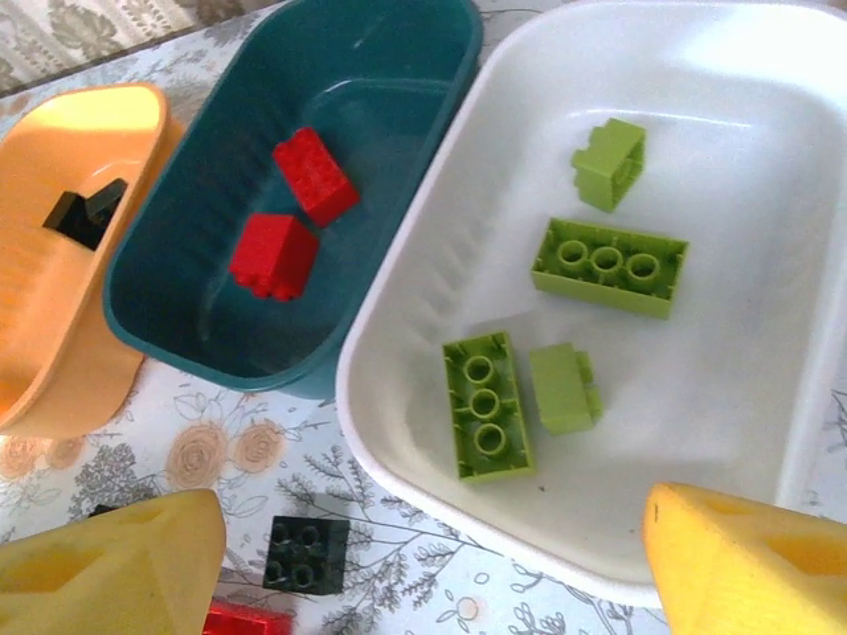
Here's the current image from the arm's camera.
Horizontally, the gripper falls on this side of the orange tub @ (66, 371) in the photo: right
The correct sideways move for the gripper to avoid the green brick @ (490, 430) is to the left.
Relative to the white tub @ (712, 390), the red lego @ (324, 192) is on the left in the image.
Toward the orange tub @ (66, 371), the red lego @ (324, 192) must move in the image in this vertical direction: down.
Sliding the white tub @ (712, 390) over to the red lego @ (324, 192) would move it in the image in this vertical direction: up.
